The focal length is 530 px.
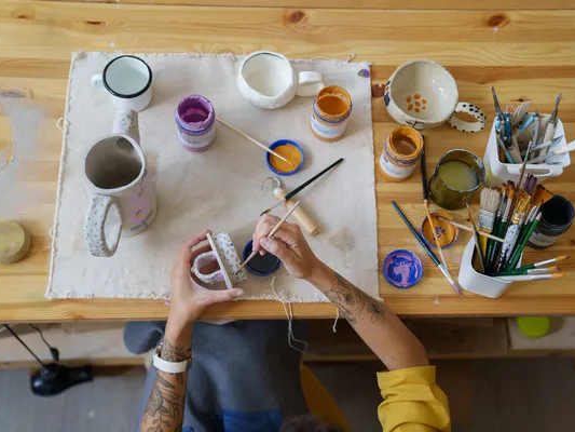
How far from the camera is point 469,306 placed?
0.96 metres

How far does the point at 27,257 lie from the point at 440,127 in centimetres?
83

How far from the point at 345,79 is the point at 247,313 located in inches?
20.4

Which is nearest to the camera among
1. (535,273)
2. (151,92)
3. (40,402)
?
(535,273)

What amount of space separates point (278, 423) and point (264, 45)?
780 millimetres

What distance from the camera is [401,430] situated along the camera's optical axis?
33.9 inches

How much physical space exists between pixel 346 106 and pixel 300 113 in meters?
0.10

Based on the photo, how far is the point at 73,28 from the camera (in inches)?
42.9

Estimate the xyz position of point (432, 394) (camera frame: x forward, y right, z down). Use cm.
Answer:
(89, 25, 30)

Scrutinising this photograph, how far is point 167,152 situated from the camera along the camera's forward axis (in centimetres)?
102

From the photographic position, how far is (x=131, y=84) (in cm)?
104

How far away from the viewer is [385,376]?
0.94 m

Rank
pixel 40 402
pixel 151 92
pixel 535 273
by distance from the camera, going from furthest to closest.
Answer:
pixel 40 402 → pixel 151 92 → pixel 535 273

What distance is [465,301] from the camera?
958 millimetres

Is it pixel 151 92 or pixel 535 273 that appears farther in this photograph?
pixel 151 92

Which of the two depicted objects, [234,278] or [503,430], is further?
[503,430]

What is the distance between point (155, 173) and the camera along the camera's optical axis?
1013mm

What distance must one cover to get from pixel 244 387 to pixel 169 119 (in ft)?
1.84

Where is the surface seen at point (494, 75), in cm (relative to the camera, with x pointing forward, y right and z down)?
(111, 44, -30)

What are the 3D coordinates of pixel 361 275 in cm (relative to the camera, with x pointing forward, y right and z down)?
(97, 14, 11)

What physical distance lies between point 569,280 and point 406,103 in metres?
0.46

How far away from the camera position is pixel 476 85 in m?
1.10

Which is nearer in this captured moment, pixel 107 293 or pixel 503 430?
pixel 107 293
